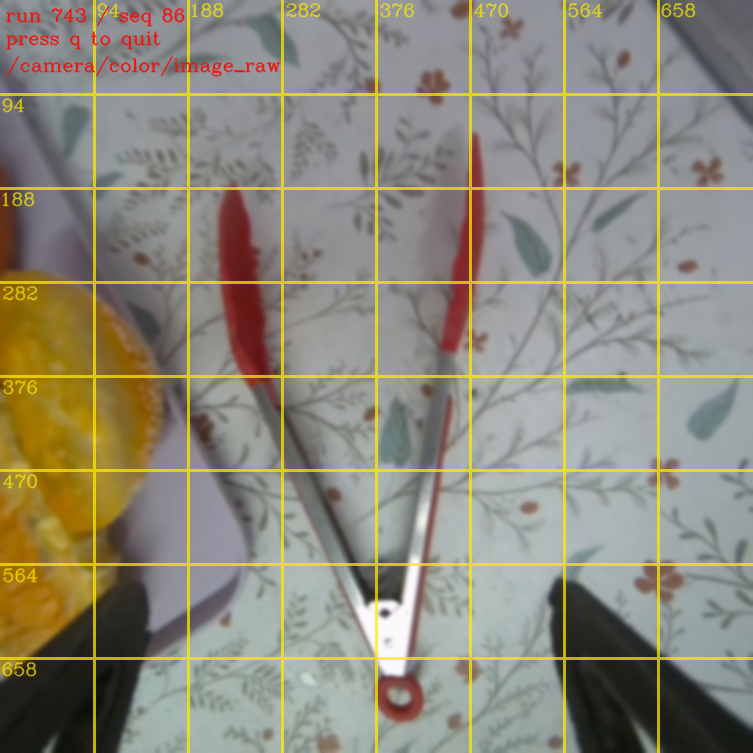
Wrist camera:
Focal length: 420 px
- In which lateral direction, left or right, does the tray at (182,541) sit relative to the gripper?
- left
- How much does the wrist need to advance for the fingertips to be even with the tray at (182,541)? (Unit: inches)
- around 4 in
